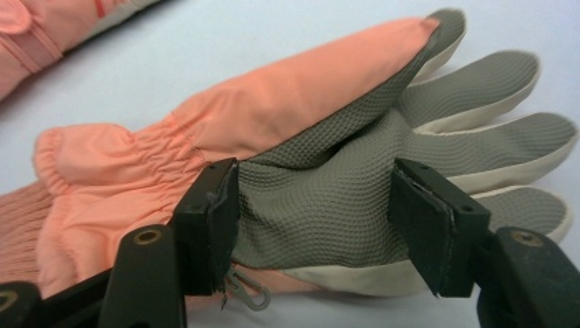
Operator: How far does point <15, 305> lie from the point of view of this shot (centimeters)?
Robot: 5.2 cm.
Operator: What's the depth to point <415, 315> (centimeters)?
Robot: 10.6 cm.
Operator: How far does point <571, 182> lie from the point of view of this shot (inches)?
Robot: 5.7 in.
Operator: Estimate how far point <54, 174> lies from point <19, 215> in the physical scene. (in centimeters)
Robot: 2.7 cm.
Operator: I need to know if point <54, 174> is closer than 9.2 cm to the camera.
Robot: No.
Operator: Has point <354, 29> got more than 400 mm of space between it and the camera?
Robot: No.
